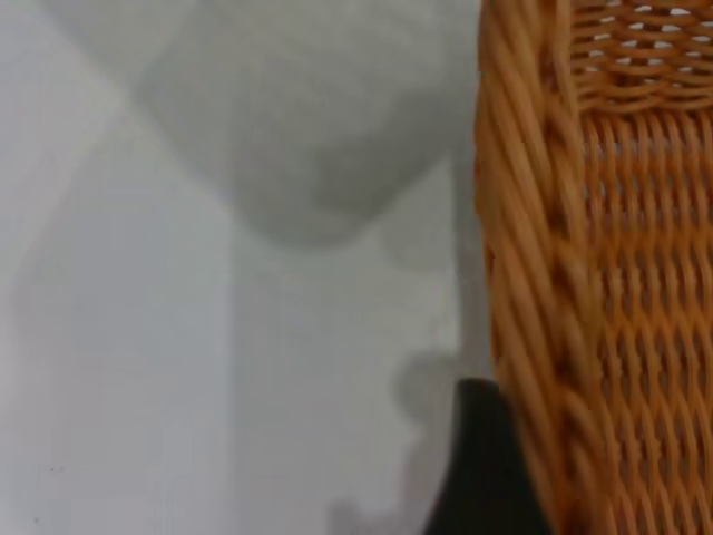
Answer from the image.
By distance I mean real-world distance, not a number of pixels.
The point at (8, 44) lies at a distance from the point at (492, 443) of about 11.6 inches.
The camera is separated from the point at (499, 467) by 3.8 inches.
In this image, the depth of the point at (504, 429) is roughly 4.2 inches.
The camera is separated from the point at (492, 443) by 4.1 inches.
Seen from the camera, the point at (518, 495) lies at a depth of 3.6 inches.
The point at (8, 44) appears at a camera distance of 11.9 inches.
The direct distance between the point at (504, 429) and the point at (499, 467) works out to 0.4 inches.
